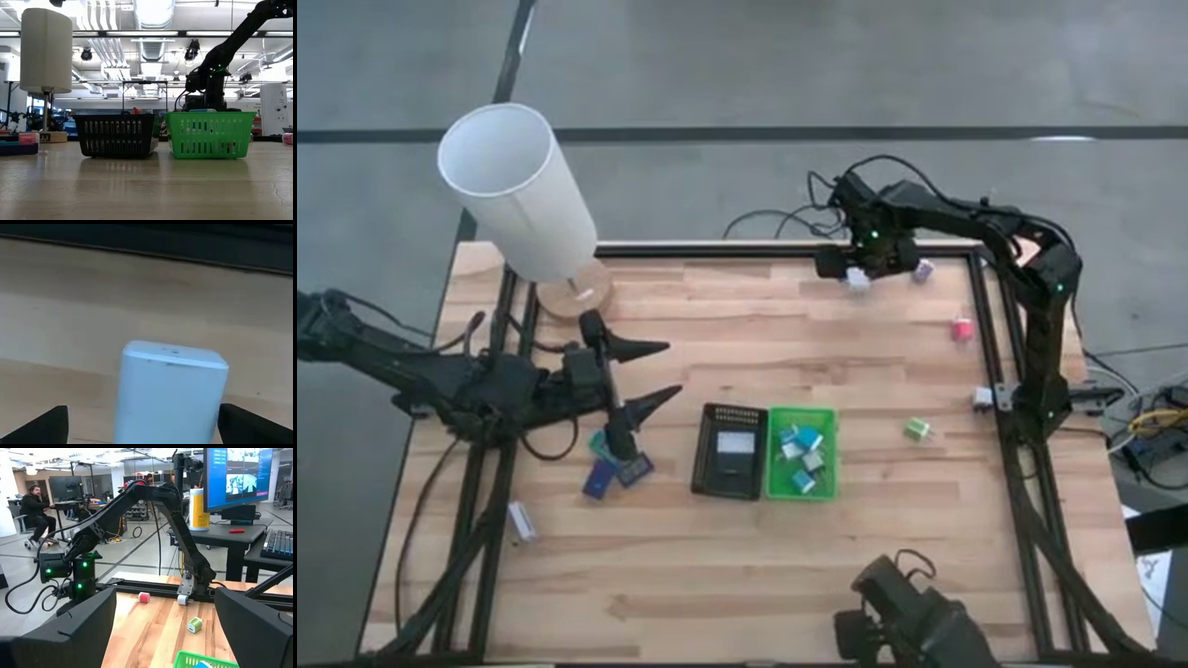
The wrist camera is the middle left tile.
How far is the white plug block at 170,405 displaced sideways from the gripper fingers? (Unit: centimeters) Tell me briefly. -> Approximately 0.6 cm right.
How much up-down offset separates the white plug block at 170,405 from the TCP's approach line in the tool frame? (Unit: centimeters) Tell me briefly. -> Just 0.9 cm up.
